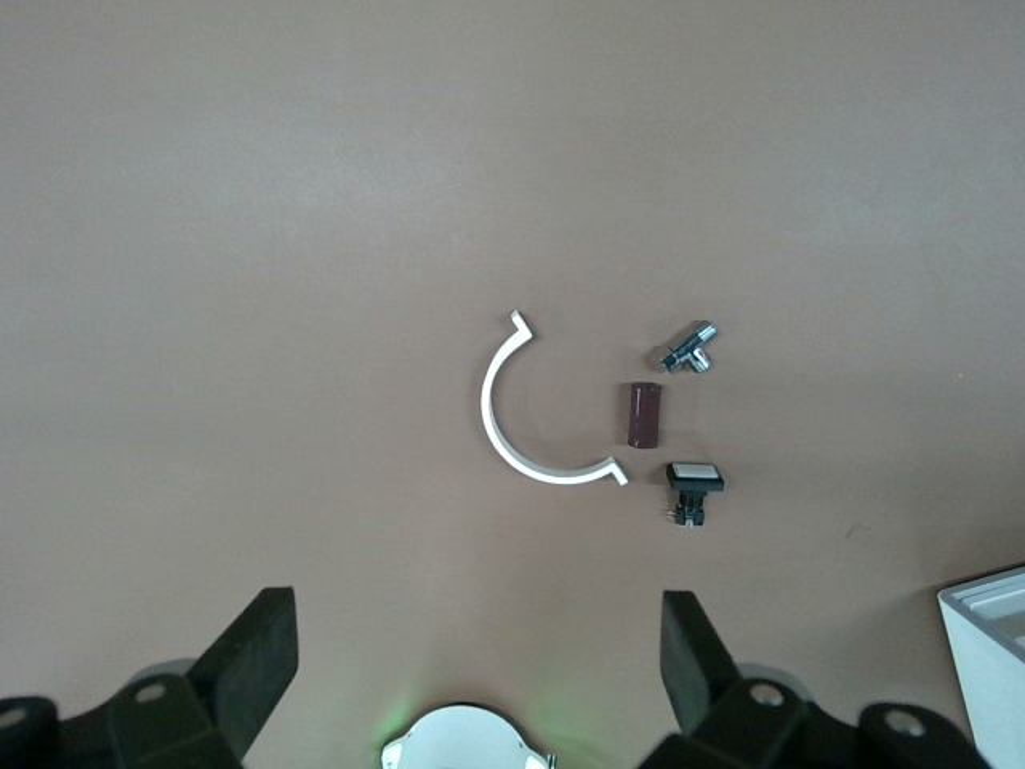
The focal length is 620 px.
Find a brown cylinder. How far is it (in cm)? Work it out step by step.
Location: (646, 393)
Opposite edges: (642, 448), (646, 382)
Apparent size = √((646 - 642)² + (448 - 382)²) = 66 px
True size ≈ 6.4 cm
Depth = focal length · true size / apparent size = 620 · 6.4 / 66 = 60.1 cm
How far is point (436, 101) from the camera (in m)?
0.565
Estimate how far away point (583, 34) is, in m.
0.549
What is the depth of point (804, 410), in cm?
61.1
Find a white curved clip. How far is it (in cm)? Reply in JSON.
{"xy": [535, 471], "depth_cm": 61.5}
